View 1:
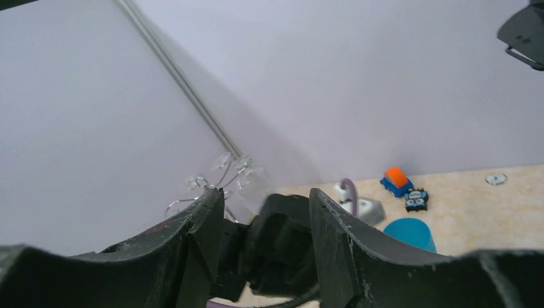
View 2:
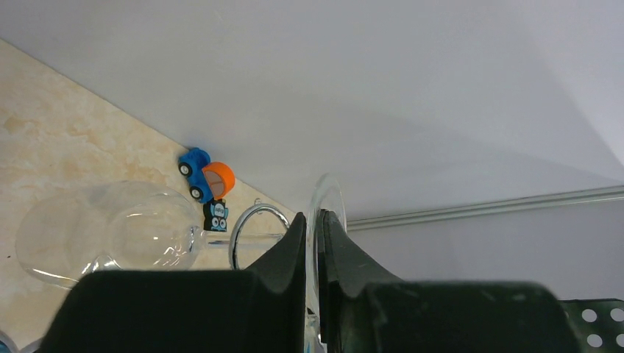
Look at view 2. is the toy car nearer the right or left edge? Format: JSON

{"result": "left"}

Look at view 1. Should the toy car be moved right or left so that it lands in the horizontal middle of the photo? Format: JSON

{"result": "left"}

